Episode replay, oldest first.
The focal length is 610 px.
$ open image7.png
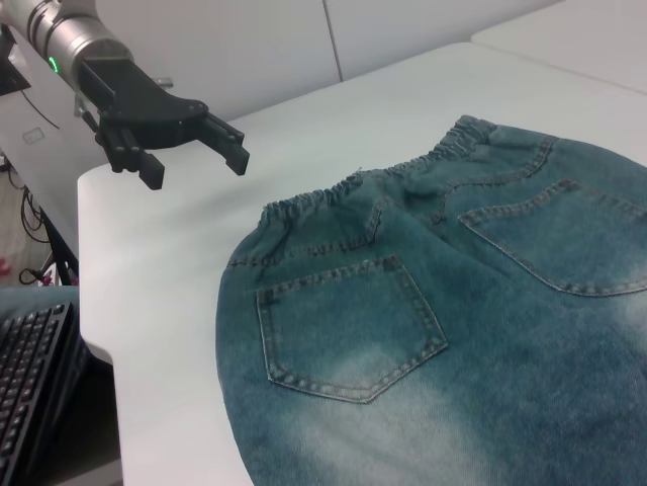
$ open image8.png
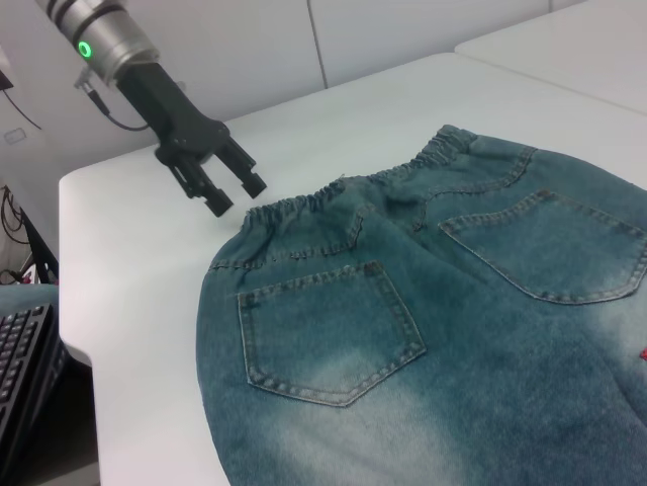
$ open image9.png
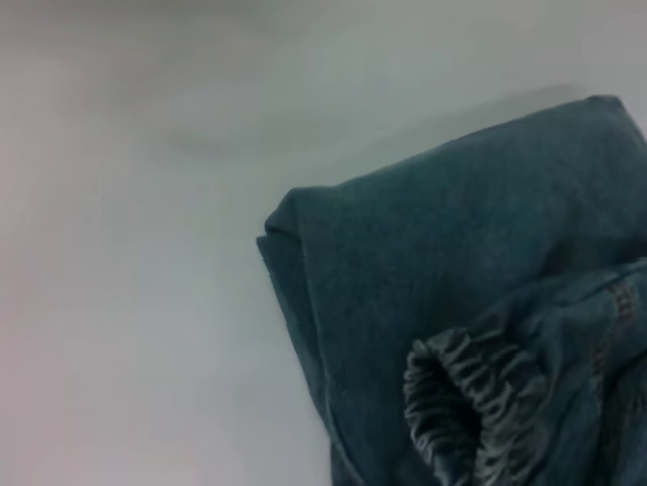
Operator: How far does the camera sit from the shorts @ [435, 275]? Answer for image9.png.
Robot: Approx. 11.0 inches
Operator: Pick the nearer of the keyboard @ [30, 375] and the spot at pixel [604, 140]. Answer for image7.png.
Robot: The spot at pixel [604, 140]
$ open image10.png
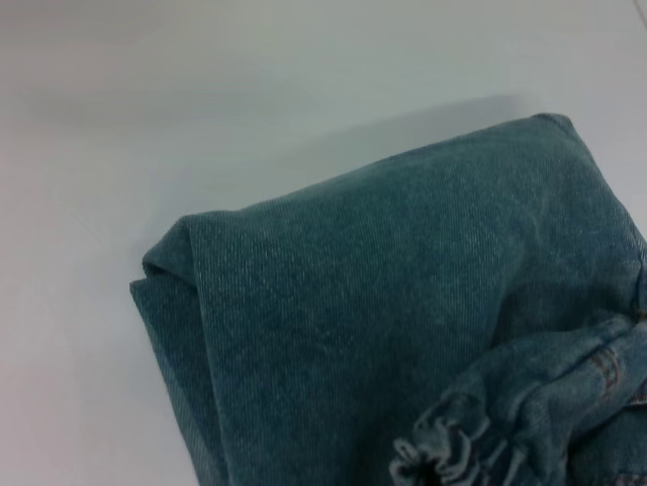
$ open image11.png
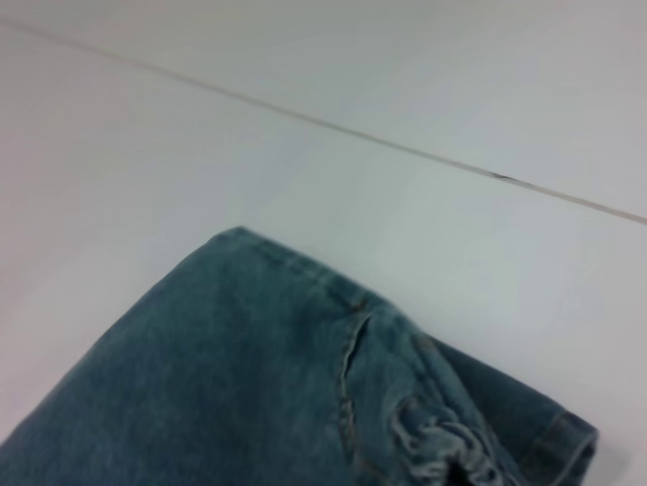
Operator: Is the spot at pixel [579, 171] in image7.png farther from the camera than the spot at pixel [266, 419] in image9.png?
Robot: Yes
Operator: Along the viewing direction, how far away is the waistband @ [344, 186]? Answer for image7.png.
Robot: Approx. 22.4 inches
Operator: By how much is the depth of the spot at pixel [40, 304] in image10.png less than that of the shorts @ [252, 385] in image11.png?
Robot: 4.6 inches
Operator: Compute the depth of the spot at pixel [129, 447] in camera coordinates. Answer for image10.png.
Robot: Approx. 7.8 inches
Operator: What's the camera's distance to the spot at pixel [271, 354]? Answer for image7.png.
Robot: Approx. 16.6 inches
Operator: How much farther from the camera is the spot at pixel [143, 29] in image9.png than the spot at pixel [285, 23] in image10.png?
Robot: 2.2 inches
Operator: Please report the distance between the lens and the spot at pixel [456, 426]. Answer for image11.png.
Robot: Approx. 10.8 inches
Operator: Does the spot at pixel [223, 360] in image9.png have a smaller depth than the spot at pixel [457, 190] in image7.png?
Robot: Yes
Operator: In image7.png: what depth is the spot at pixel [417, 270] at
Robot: Approx. 18.2 inches
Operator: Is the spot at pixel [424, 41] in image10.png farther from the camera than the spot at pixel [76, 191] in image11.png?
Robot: No
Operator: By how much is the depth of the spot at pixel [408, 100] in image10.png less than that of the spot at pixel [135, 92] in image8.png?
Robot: 10.0 inches
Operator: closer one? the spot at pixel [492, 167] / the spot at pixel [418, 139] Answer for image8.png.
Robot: The spot at pixel [492, 167]
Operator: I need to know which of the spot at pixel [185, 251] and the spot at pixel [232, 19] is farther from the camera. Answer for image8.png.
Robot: The spot at pixel [232, 19]
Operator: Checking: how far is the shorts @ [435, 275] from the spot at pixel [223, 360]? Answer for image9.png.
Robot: Approx. 4.1 inches
